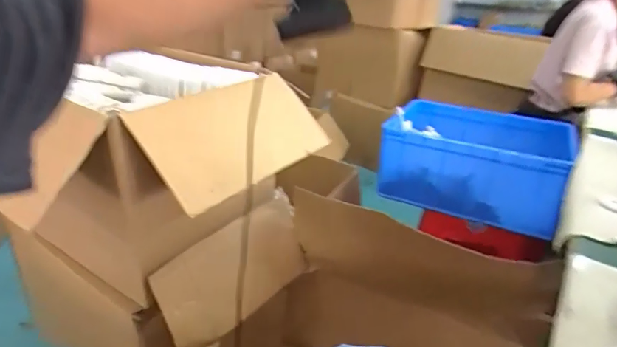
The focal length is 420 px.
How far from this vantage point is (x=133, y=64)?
1166 mm

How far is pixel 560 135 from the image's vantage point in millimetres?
1336

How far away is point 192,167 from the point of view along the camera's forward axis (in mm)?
691

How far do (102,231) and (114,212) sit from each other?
8.3 centimetres

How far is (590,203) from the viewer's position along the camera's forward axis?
754 millimetres

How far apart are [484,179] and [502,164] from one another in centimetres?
6.8

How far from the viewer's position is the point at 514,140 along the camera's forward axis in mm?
1408

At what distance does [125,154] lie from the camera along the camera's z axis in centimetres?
72.7

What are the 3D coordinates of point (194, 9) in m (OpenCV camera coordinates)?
(-0.173, -0.250, 0.633)

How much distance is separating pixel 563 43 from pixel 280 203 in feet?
3.814

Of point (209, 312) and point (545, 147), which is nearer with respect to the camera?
point (209, 312)

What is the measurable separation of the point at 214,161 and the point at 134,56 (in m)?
0.655

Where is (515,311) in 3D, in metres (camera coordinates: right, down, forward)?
(0.504, 0.335, 1.013)

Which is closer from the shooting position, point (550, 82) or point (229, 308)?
point (229, 308)

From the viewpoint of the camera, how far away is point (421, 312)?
1.133 meters

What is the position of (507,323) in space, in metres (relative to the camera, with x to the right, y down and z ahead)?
(0.493, 0.370, 1.030)

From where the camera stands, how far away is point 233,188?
701mm

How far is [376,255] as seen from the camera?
1.100 metres

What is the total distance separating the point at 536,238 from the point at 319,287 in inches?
24.75

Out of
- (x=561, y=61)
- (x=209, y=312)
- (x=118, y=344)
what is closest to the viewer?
(x=209, y=312)

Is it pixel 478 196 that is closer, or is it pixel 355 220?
pixel 355 220

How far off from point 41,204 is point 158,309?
0.320 meters

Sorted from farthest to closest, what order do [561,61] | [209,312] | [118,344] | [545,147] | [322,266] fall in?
[561,61] → [545,147] → [322,266] → [118,344] → [209,312]
